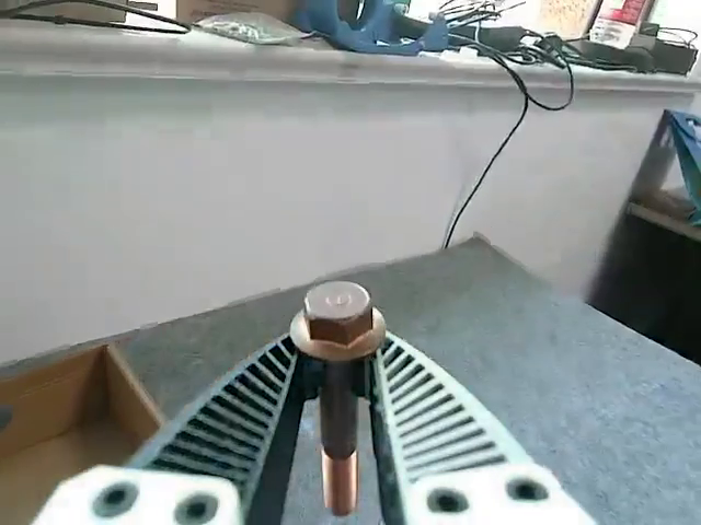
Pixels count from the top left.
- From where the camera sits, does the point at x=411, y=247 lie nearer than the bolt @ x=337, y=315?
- no
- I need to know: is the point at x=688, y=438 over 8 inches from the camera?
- yes
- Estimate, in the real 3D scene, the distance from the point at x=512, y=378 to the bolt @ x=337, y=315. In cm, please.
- ~41.3 centimeters
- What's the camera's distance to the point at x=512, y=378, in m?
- The camera is 0.474 meters from the point at x=512, y=378.
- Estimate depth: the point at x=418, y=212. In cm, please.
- Estimated at 62.3 centimeters.
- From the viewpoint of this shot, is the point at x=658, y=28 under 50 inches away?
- yes
